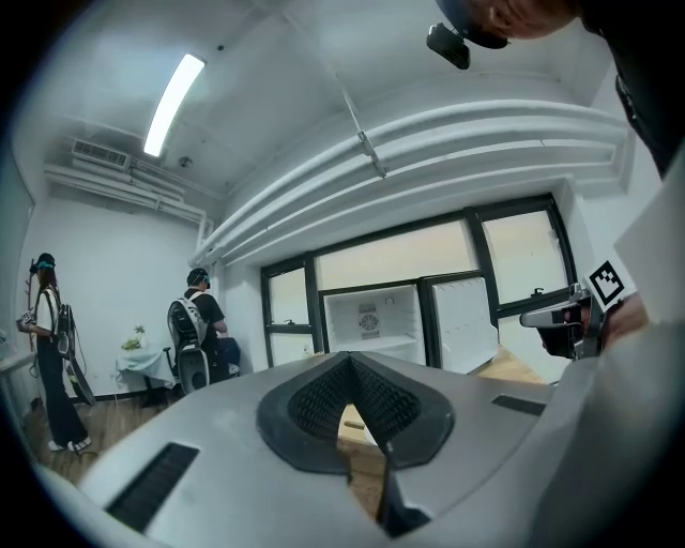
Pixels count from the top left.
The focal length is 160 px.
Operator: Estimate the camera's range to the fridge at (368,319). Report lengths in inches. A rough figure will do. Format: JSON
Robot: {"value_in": 32}
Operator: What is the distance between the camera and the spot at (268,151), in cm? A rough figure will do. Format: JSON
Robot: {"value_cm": 174}
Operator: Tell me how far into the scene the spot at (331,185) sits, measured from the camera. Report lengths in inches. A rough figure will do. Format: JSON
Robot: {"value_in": 43}
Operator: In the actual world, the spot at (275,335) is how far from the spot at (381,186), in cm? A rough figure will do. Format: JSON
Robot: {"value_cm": 214}
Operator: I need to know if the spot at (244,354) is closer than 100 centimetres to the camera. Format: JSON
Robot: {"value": false}
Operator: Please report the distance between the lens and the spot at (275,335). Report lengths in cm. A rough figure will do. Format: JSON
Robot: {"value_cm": 202}
